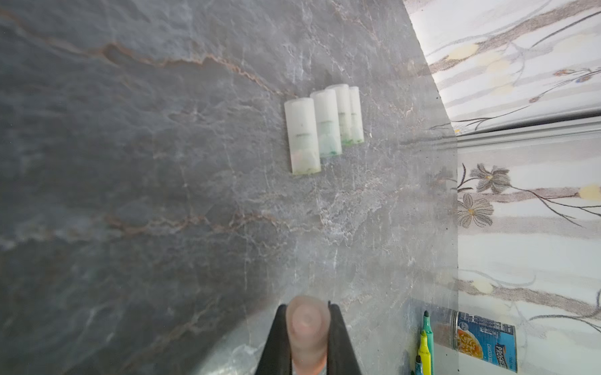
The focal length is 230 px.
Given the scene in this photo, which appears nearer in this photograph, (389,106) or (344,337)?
(344,337)

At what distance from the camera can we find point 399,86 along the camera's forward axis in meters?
0.26

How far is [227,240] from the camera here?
9.4 cm

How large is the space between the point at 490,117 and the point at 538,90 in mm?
126

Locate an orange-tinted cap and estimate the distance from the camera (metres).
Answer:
(308,339), 0.082 metres

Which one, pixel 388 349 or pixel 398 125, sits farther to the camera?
pixel 398 125

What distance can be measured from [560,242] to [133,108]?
2.856ft

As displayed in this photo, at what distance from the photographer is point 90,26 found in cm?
6.5

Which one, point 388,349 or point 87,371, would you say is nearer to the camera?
point 87,371

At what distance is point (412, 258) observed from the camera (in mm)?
283

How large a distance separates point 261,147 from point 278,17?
67 mm

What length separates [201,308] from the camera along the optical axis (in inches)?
3.37

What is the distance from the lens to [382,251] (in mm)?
213

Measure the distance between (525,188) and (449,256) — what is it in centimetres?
34.3

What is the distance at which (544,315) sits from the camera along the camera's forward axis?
544mm

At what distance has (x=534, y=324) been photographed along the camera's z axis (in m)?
0.55

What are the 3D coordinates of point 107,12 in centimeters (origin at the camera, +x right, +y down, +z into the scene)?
(-5.6, -4.7, 6.8)

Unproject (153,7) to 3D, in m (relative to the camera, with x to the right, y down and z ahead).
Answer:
(-0.048, -0.056, 0.076)
